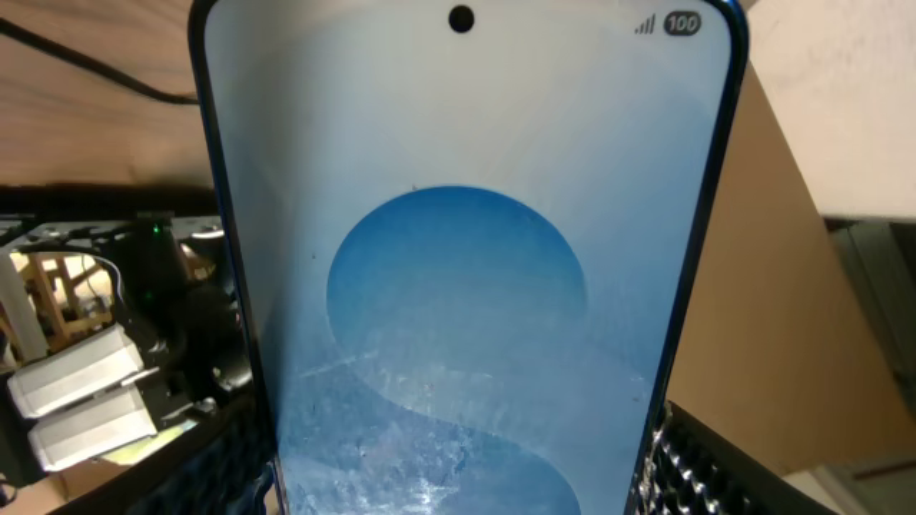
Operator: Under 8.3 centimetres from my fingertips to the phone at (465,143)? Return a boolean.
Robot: True
